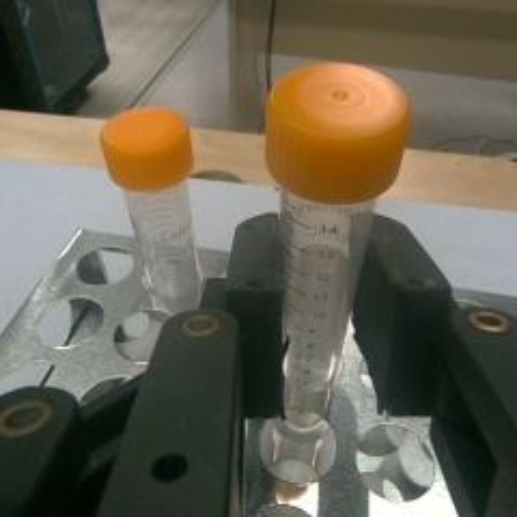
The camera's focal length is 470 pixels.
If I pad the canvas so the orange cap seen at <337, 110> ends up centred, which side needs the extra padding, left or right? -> Right
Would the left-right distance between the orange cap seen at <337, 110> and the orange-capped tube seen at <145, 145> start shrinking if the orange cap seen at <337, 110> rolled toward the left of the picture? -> Yes
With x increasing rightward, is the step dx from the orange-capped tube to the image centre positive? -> Yes
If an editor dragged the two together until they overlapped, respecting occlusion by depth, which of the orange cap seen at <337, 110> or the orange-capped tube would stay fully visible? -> The orange cap
